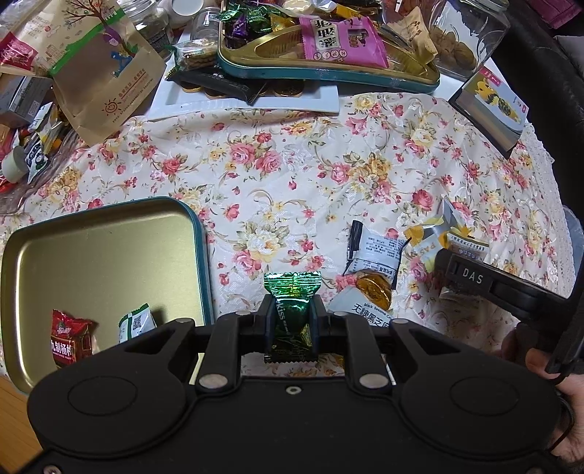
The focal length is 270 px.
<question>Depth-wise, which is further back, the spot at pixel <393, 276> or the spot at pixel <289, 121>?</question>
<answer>The spot at pixel <289, 121>.</answer>
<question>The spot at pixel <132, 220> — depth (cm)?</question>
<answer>25.4 centimetres.</answer>
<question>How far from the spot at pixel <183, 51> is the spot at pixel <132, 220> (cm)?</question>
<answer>21.7 centimetres.</answer>
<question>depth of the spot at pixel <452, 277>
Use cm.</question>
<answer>19.9 centimetres.</answer>
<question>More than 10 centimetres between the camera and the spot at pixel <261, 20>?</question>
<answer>Yes.</answer>
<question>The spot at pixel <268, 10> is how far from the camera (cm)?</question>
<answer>25.2 centimetres.</answer>
